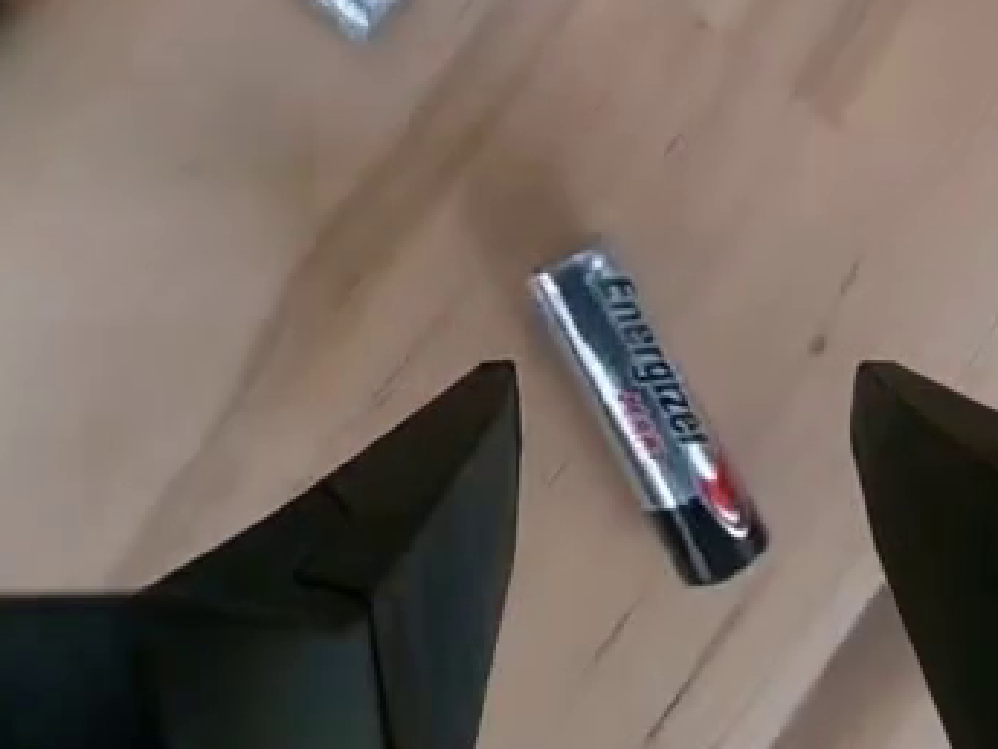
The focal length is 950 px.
Measured left/right from the fingertips, the silvery battery sits 0.005 m left.
The up/down offset of the silvery battery from the tool axis, in the gripper's frame, is 0.013 m down.
To be level with the silvery battery, the gripper must still advance 0.018 m.
